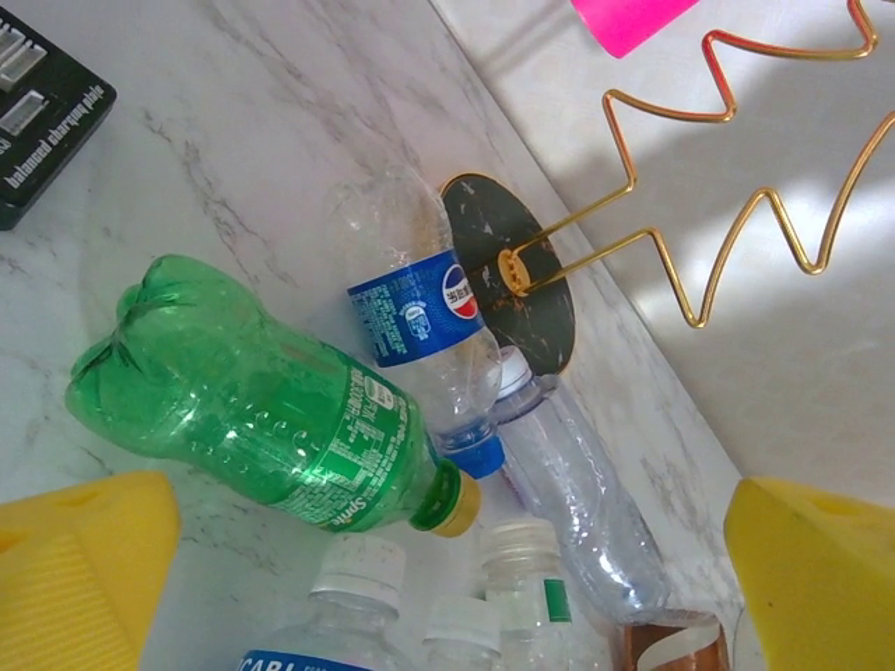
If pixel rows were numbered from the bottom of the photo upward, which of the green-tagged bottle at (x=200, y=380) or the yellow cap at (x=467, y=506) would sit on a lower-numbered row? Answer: the yellow cap
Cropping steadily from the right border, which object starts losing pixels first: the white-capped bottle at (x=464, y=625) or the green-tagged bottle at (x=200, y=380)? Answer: the white-capped bottle
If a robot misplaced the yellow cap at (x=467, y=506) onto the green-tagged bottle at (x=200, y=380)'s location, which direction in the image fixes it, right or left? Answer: right
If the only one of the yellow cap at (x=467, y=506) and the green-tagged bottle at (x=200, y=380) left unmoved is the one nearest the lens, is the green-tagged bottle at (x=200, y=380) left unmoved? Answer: yes
